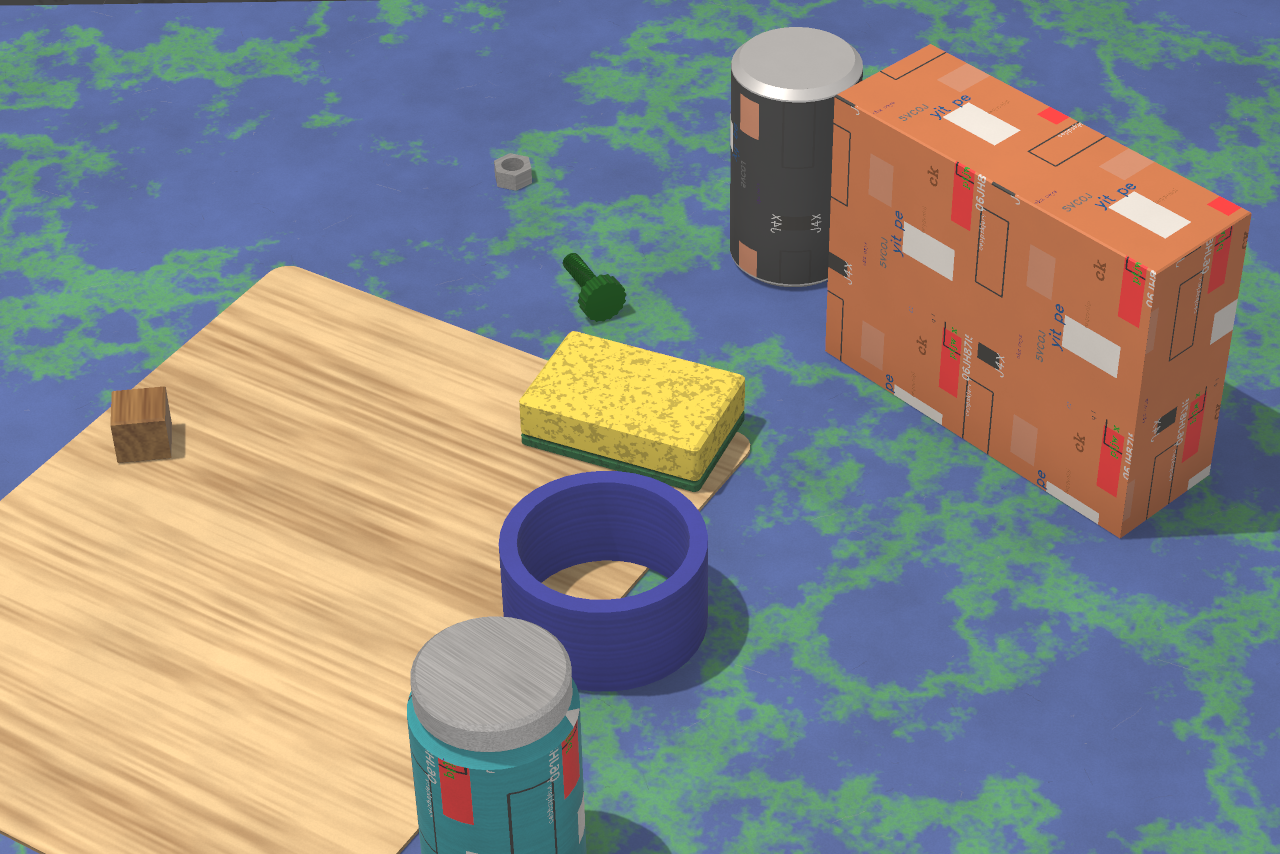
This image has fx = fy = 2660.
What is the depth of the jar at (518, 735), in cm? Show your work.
Actual size ≈ 6.5 cm
Endpoints: (409, 740), (580, 733)
Apparent size = √((580 - 409)² + (740 - 733)²) = 171 px
Distance = focal length × actual size / apparent size = 2660 × 6.5 / 171 = 101.1 cm
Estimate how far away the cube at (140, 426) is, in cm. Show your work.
Actual size ≈ 3.4 cm
Endpoints: (137, 389), (144, 460)
Apparent size = √((144 - 137)² + (460 - 389)²) = 71 px
Distance = focal length × actual size / apparent size = 2660 × 3.4 / 71 = 127.4 cm
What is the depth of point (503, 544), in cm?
116.3
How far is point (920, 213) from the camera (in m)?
1.236
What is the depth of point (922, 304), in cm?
126.5
